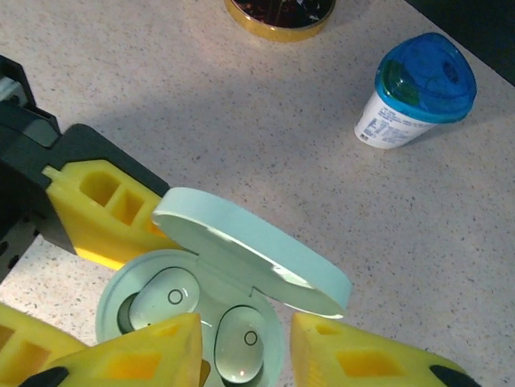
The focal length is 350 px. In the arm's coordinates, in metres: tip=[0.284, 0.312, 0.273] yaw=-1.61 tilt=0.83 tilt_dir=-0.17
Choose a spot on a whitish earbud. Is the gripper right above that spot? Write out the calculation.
Whitish earbud: pixel (238, 348)
Spot straight below the gripper: (239, 330)
Gap right in the picture ≈ 0.000 m
Gap up in the picture ≈ -0.005 m
Picture right, in the arm's axes = (cos(yaw), sin(yaw)) = (cos(-1.61), sin(-1.61)) = (-0.039, -0.999)
Picture up, in the arm's axes = (-sin(yaw), cos(yaw)) = (0.999, -0.039)
Move = gap right × picture right + gap up × picture up = 0.000 × (-0.039, -0.999) + (-0.005) × (0.999, -0.039) = (-0.005, 0.000) m
Target = tip + move = (0.284, 0.312) + (-0.005, 0.000) = (0.279, 0.312) m
Distance to move = √((-0.005)² + 0.000²) = 0.005 m
Lined up (within 0.02 m)? 0.005 < 0.02, so yes
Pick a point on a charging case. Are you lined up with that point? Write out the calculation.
Charging case: pixel (242, 262)
Spot straight below the gripper: (239, 330)
Gap right in the picture ≈ 0.001 m
Gap up in the picture ≈ 0.020 m
Picture right, in the arm's axes = (cos(yaw), sin(yaw)) = (cos(-1.61), sin(-1.61)) = (-0.039, -0.999)
Picture up, in the arm's axes = (-sin(yaw), cos(yaw)) = (0.999, -0.039)
Move = gap right × picture right + gap up × picture up = 0.001 × (-0.039, -0.999) + 0.020 × (0.999, -0.039) = (0.020, -0.002) m
Target = tip + move = (0.284, 0.312) + (0.020, -0.002) = (0.304, 0.310) m
Distance to move = √(0.020² + (-0.002)²) = 0.02010 m
Lined up (within 0.02 m)? 0.02010 ≥ 0.02, so no
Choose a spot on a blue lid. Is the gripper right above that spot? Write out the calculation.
Blue lid: pixel (426, 81)
Spot straight below the gripper: (239, 330)
Gap right in the picture ≈ 0.206 m
Gap up in the picture ≈ 0.228 m
Picture right, in the arm's axes = (cos(yaw), sin(yaw)) = (cos(-1.61), sin(-1.61)) = (-0.039, -0.999)
Picture up, in the arm's axes = (-sin(yaw), cos(yaw)) = (0.999, -0.039)
Move = gap right × picture right + gap up × picture up = 0.206 × (-0.039, -0.999) + 0.228 × (0.999, -0.039) = (0.220, -0.215) m
Target = tip + move = (0.284, 0.312) + (0.220, -0.215) = (0.504, 0.097) m
Distance to move = √(0.220² + (-0.215)²) = 0.308 m
Lined up (within 0.02 m)? 0.308 ≥ 0.02, so no
